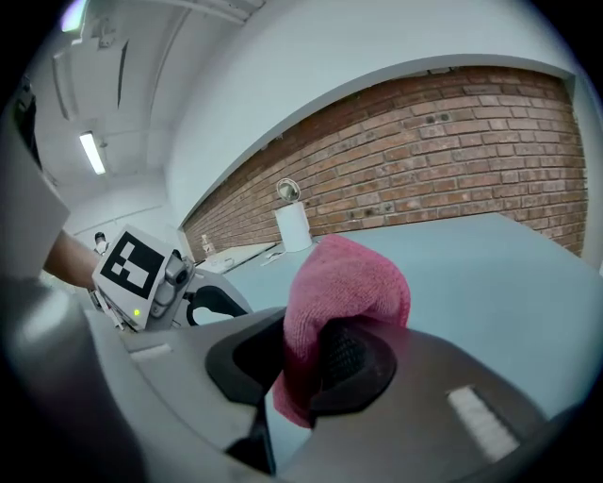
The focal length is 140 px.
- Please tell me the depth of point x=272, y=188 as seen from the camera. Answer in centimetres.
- about 94.9 centimetres
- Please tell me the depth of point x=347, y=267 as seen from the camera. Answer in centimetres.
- about 8.6 centimetres
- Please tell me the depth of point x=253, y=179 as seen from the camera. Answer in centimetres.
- about 102.8 centimetres
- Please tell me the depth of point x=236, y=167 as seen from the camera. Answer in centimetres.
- about 100.7 centimetres
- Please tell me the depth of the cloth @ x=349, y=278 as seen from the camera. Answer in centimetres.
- about 8.0 centimetres
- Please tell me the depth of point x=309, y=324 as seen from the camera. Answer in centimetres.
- about 7.2 centimetres
